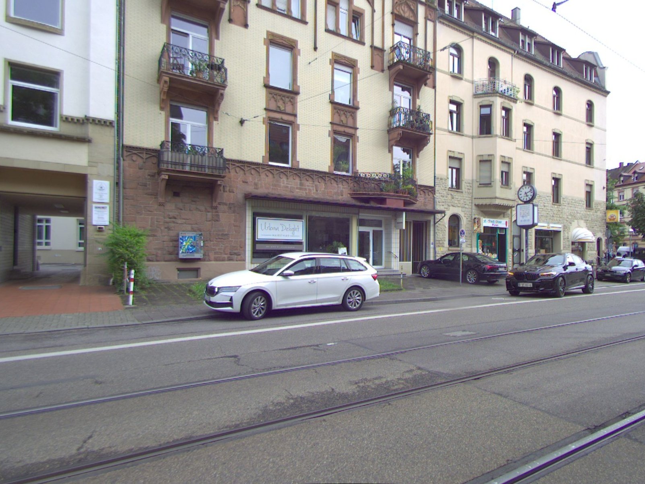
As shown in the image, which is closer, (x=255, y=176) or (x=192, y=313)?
(x=192, y=313)

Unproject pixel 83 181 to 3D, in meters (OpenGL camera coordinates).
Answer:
(-8.56, 2.10, -14.98)

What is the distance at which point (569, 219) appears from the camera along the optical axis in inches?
1224

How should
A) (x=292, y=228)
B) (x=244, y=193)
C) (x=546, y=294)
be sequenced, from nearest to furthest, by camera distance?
(x=546, y=294), (x=244, y=193), (x=292, y=228)

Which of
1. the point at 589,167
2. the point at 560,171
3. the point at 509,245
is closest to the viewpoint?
the point at 509,245

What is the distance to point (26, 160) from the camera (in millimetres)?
14009

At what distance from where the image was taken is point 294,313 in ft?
31.6

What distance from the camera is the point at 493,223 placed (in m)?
26.1

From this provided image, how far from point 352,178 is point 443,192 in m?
6.72

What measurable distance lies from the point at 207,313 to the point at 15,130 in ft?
32.6

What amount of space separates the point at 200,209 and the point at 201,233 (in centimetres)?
98

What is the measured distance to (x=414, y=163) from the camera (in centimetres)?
2282

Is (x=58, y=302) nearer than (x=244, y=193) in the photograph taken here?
Yes

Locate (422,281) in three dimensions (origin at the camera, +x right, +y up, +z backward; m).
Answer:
(4.47, -1.71, -17.42)

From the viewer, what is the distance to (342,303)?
10.4 meters

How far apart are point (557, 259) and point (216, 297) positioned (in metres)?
15.1

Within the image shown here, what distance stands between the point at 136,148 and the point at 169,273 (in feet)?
15.6

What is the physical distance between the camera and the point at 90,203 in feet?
48.9

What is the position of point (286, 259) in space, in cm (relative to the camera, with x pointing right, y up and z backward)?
(-88, -41, -979)

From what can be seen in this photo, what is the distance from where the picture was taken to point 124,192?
15.6 metres

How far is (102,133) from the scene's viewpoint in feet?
49.5

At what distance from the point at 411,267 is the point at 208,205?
13107 mm

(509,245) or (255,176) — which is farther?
(509,245)
